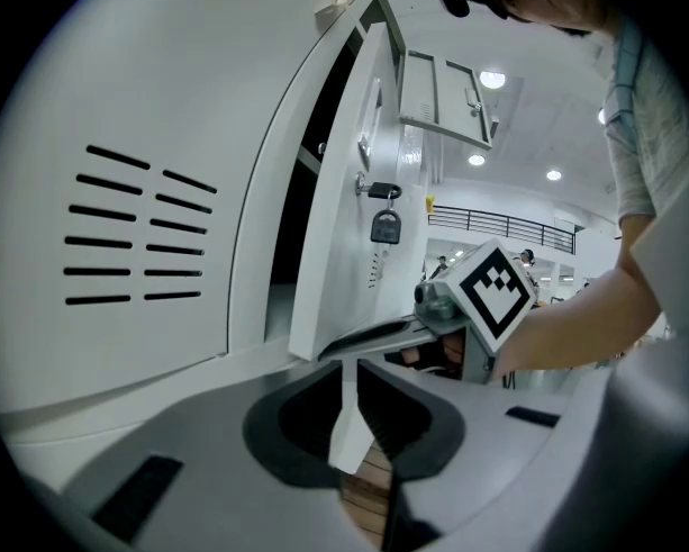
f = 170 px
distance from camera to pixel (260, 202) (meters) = 0.099
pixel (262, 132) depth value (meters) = 0.082
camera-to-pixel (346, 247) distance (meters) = 0.138
